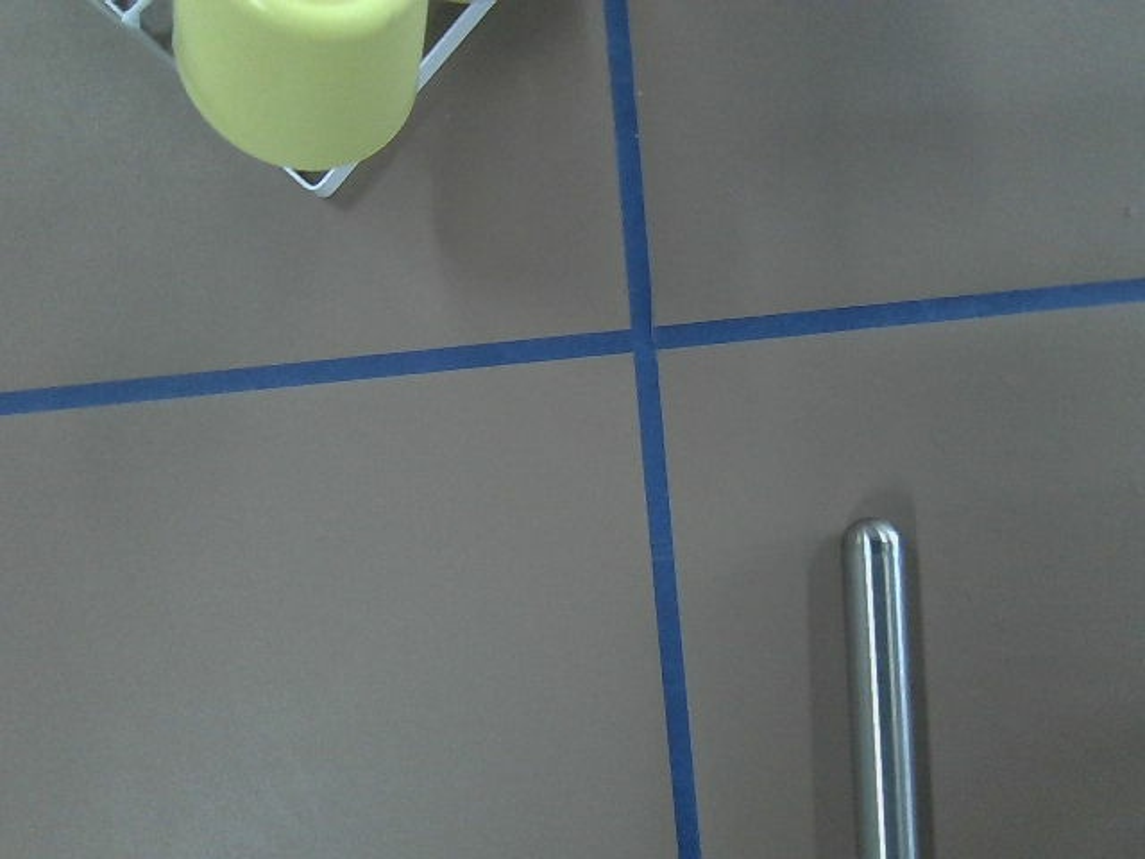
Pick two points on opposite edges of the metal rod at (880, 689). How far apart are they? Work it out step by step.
True span ≈ 2.4 cm
Edge pixels: (852, 691), (909, 688)
Span in pixels = √((909 − 852)² + (691 − 688)²) = 57 px
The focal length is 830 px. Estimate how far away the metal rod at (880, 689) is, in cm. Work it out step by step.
Depth = focal length × true span ÷ span in pixels = 830 × 2.4 ÷ 57 = 34.9 cm
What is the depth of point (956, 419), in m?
0.350
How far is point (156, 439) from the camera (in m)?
0.355
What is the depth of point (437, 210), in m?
0.348
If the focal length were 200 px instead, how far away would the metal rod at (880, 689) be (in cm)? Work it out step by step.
Depth = focal length × true span ÷ span in pixels = 200 × 2.4 ÷ 57 = 8.4 cm
